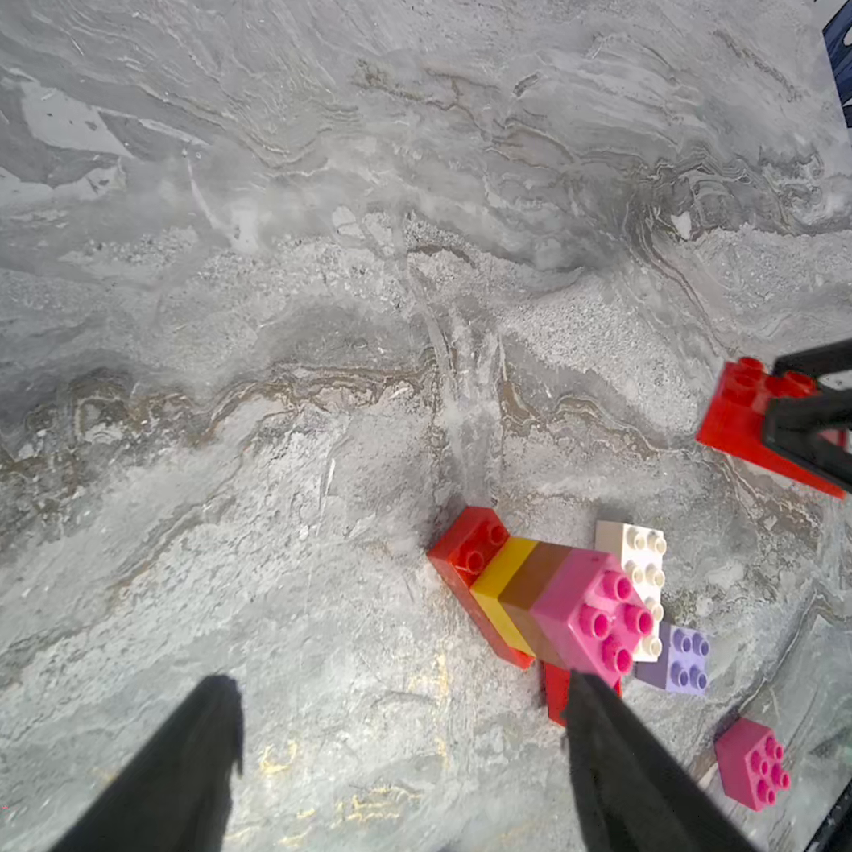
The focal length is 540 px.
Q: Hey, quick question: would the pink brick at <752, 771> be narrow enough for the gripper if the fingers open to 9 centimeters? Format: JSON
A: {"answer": true}
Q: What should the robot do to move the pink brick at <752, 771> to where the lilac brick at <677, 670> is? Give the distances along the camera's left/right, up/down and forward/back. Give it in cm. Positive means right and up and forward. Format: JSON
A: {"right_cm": -5.7, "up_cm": 6.7, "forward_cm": -2.6}
